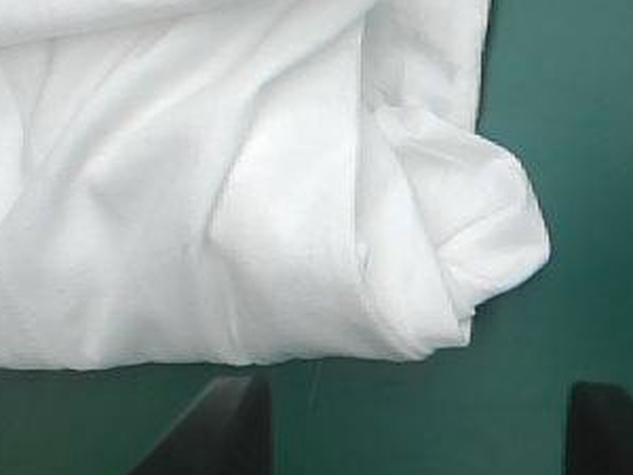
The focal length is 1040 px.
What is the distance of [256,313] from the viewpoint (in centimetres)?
28.1

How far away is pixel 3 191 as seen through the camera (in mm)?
328

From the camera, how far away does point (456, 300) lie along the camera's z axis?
0.279m

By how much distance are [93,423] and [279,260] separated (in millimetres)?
109

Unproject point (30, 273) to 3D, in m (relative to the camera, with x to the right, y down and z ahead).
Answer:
(-0.084, 0.010, 0.317)

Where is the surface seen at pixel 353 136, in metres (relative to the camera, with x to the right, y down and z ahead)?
(0.009, -0.026, 0.265)

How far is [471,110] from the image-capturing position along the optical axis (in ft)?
0.942

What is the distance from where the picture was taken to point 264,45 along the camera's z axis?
0.867ft

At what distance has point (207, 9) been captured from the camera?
0.841ft

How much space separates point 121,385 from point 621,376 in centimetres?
15.3

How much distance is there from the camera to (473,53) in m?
0.285

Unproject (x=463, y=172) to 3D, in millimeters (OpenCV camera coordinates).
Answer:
(41, -18, 285)

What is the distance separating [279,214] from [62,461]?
0.428 feet

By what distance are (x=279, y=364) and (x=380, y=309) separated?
0.065 metres

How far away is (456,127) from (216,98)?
0.218 feet

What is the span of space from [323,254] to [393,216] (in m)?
0.024

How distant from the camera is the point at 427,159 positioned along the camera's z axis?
0.930ft

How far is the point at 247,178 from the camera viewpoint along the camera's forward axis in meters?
0.267
